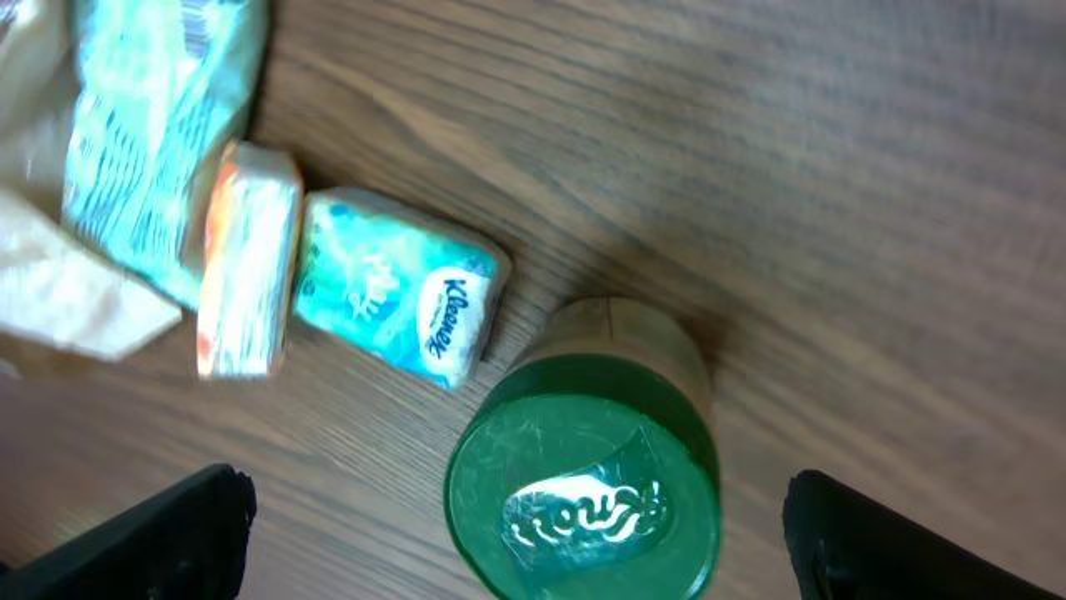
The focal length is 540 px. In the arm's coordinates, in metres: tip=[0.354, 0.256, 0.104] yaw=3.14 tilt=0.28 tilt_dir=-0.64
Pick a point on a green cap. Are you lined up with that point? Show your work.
Green cap: at (583, 509)
Spot straight below the gripper: (553, 428)
Error right in the picture ≈ 0.007 m
Error up in the picture ≈ -0.018 m
Picture right, in the arm's axes = (cos(yaw), sin(yaw)) = (cos(3.14), sin(3.14)) = (-1.000, 0.002)
Picture up, in the arm's axes = (-sin(yaw), cos(yaw)) = (-0.002, -1.000)
Move = error right · picture right + error up · picture up = 0.007 · (-1.000, 0.002) + (-0.018) · (-0.002, -1.000) = (-0.007, 0.018) m
Target = tip + move = (0.354, 0.256) + (-0.007, 0.018) = (0.347, 0.274) m
Distance to move = √((-0.007)² + 0.018²) = 0.019 m
Lined up (within 0.02 m)? 0.019 < 0.02, so yes
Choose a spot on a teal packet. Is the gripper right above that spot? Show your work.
Teal packet: at (402, 277)
Spot straight below the gripper: (553, 428)
Error right in the picture ≈ -0.065 m
Error up in the picture ≈ 0.017 m
Picture right, in the arm's axes = (cos(yaw), sin(yaw)) = (cos(3.14), sin(3.14)) = (-1.000, 0.002)
Picture up, in the arm's axes = (-sin(yaw), cos(yaw)) = (-0.002, -1.000)
Move = error right · picture right + error up · picture up = -0.065 · (-1.000, 0.002) + 0.017 · (-0.002, -1.000) = (0.065, -0.017) m
Target = tip + move = (0.354, 0.256) + (0.065, -0.017) = (0.419, 0.239) m
Distance to move = √(0.065² + (-0.017)²) = 0.067 m
Lined up (within 0.02 m)? 0.067 ≥ 0.02, so no
